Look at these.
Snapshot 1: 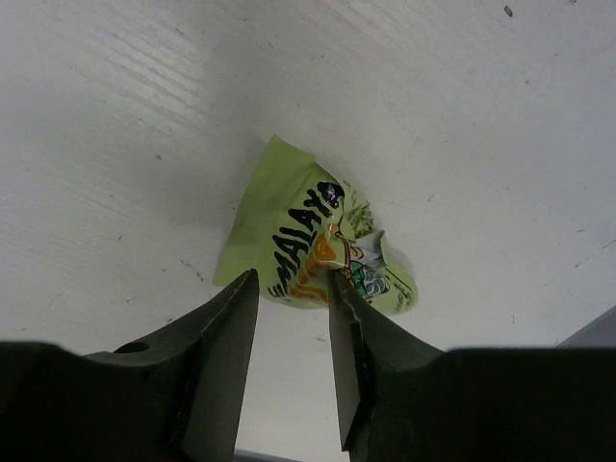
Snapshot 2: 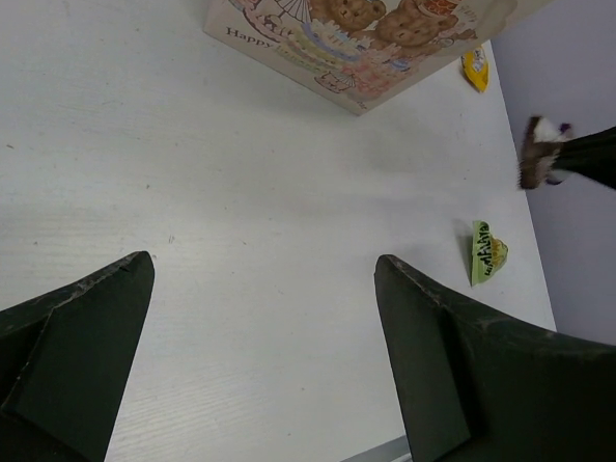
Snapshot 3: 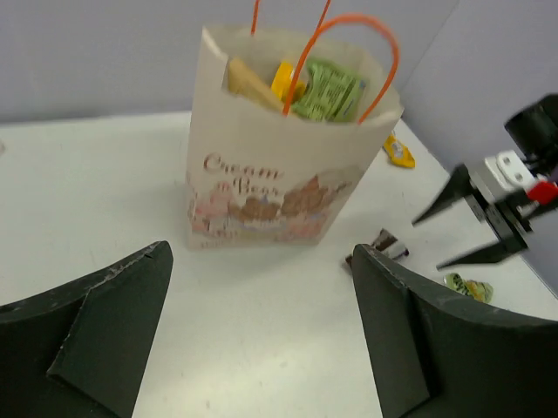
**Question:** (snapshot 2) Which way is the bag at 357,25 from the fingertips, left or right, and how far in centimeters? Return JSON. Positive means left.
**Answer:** {"left_cm": -7.1}

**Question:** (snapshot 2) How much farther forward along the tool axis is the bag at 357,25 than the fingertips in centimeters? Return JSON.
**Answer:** {"answer_cm": 25.8}

